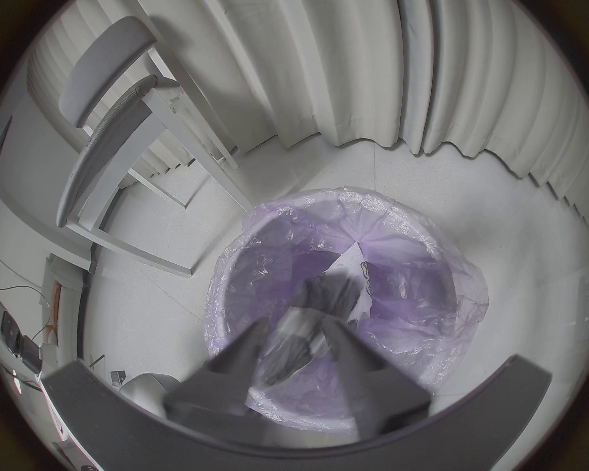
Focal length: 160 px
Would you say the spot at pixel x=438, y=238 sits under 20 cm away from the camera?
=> yes
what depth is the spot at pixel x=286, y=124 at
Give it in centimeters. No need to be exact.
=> 51
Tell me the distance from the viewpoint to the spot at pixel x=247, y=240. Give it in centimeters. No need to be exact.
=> 17
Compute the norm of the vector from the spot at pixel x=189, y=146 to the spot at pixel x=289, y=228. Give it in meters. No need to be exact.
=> 0.24
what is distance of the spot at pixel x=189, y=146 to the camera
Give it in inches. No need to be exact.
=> 9
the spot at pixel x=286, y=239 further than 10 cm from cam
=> yes
